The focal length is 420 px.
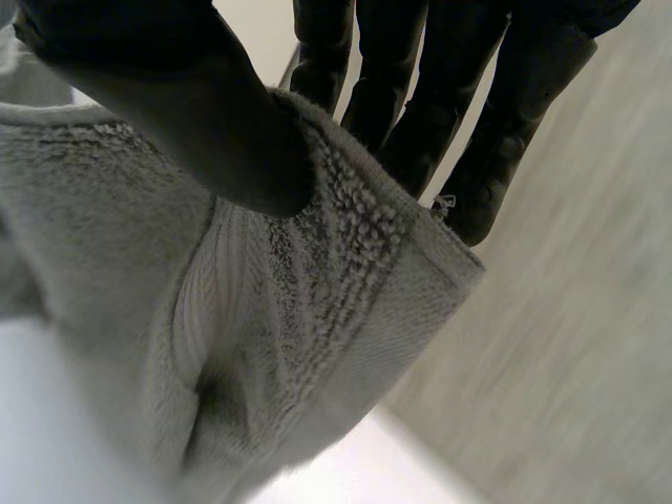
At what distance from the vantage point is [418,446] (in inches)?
25.68

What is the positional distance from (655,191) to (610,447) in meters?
0.326

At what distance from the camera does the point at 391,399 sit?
690mm

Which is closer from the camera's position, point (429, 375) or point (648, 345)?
point (648, 345)

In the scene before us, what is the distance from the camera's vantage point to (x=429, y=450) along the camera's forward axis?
0.640m

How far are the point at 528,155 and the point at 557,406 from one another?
14.04 inches

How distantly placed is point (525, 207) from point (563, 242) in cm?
7.2

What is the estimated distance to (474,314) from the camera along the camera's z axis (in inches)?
24.83

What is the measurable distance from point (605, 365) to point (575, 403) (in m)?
0.062

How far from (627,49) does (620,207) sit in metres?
0.219

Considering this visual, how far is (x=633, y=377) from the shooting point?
505 mm

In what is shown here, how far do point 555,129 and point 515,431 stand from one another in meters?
0.435

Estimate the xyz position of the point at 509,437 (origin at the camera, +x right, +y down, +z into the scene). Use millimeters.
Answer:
(249, 265, 577)

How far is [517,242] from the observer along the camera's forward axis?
0.608 metres

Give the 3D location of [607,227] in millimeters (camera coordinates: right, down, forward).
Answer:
(364, -28, 543)

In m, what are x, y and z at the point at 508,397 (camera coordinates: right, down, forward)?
(0.251, 0.212, 0.585)

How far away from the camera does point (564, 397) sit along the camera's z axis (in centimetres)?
54.5

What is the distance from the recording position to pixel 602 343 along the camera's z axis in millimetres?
529

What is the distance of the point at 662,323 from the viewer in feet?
1.628
